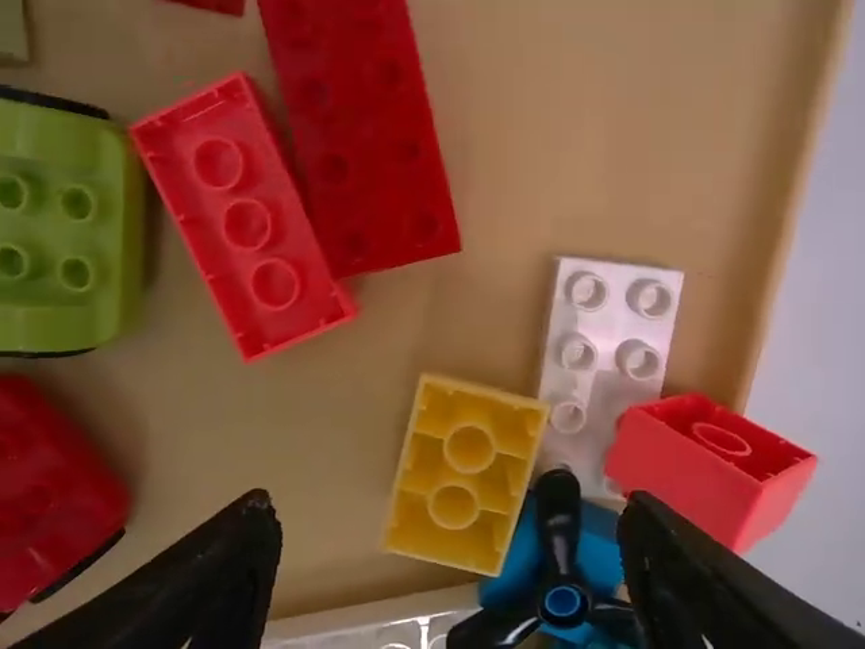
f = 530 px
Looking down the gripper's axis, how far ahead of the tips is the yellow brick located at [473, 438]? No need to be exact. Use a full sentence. The approach depth from the fingertips to the yellow brick located at [473, 438] is about 4cm.
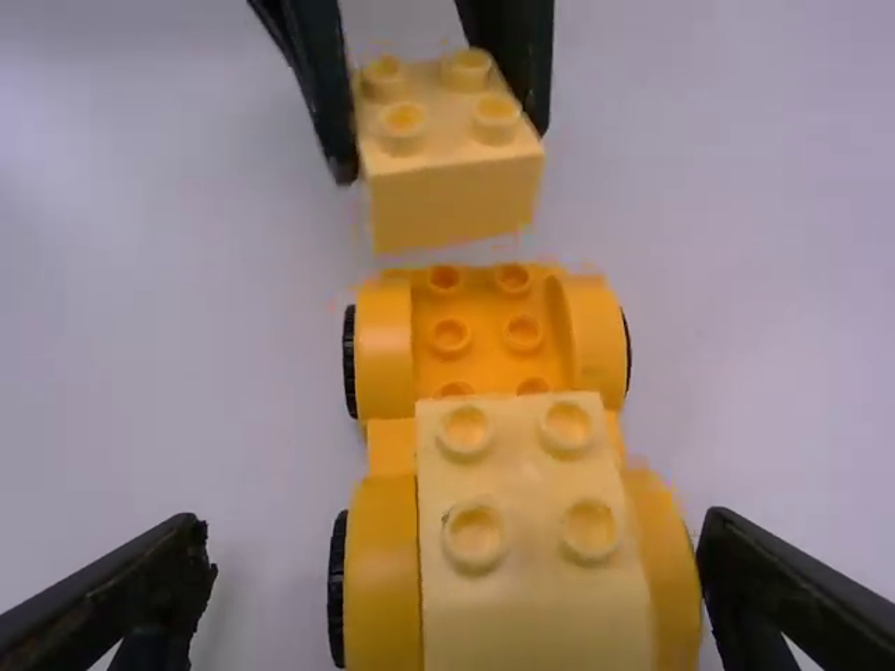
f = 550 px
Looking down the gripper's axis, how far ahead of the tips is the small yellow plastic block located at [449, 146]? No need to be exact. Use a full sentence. The approach depth from the fingertips to the small yellow plastic block located at [449, 146] is about 3cm.
